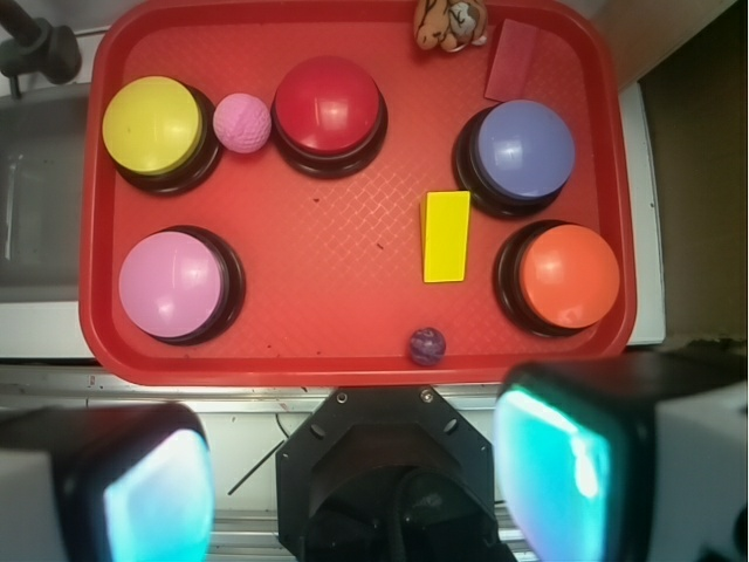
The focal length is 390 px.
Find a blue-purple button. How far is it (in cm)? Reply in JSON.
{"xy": [521, 151], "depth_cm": 25.9}
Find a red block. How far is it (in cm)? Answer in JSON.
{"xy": [512, 61], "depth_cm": 29.4}
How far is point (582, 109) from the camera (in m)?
0.302
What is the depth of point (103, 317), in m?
0.278
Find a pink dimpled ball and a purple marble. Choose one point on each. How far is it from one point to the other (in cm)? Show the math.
Pink dimpled ball: pixel (242, 123), depth ≈ 25.9 cm
Purple marble: pixel (427, 344), depth ≈ 27.0 cm
Gap across the image ≈ 19.8 cm
Depth gap = 27.0 - 25.9 = 1.1 cm
Distance = sqrt(gap across the image^2 + depth gap^2) = sqrt(19.8^2 + 1.1^2) = 19.8 cm
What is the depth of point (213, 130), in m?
0.277
